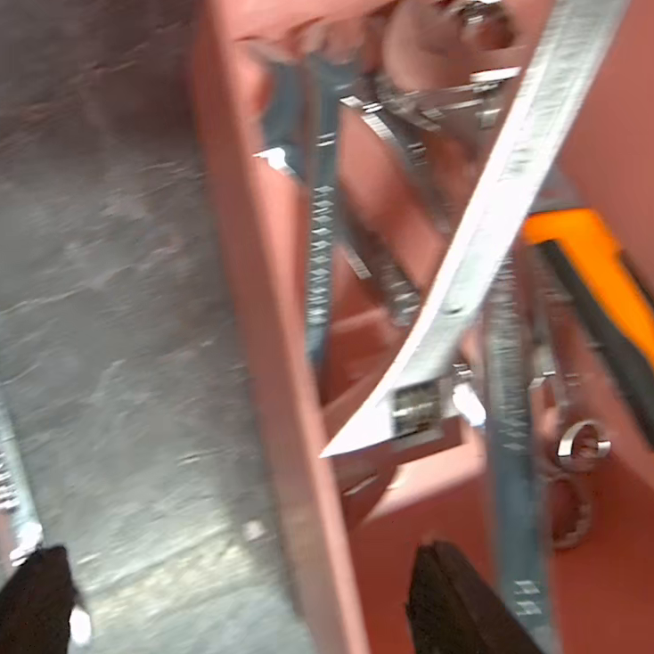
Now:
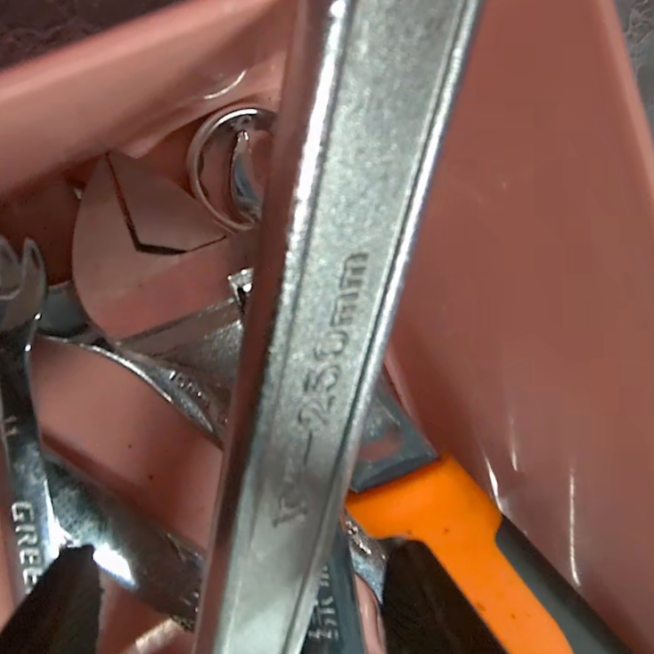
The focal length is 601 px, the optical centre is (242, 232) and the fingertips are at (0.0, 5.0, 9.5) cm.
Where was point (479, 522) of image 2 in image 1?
[604, 244]
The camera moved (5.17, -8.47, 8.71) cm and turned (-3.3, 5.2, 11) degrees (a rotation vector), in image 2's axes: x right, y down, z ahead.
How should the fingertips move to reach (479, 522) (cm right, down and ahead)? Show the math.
Match in image 1: (604, 244)
Lens distortion: small
Without the rotation = (604, 244) rotated by (3.3, -5.2, -11) degrees = (527, 149)
Parallax in y = 149 - 522 = -373 px
Pixels from centre = 149 - 232 = -83 px
Depth = (focal length * move down - pixels from centre * move ahead) / parallax = (601 * (-8.47) - (-83) * 8.71) / (-373) = (-5090.47 - (-722.93)) / (-373) = -4367.54 / (-373) = 11.7 cm
Right of the camera ~ 4.6 cm
Down from the camera ~ 5.3 cm
From the fingertips = (right, down, depth) - fingertips = (4.6, 5.3, 11.7) - (0.0, 5.0, 9.5) = (4.6, 0.3, 2.2) cm
Between the fingers? no
